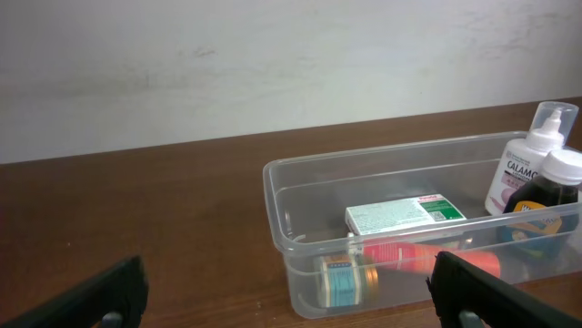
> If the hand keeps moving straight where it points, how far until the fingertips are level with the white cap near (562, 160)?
6in along the approach axis.
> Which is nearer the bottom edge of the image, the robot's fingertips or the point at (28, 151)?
The robot's fingertips are closer to the bottom edge than the point at (28, 151).
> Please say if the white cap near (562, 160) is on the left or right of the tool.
Should be right.
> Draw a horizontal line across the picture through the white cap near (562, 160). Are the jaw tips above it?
No.
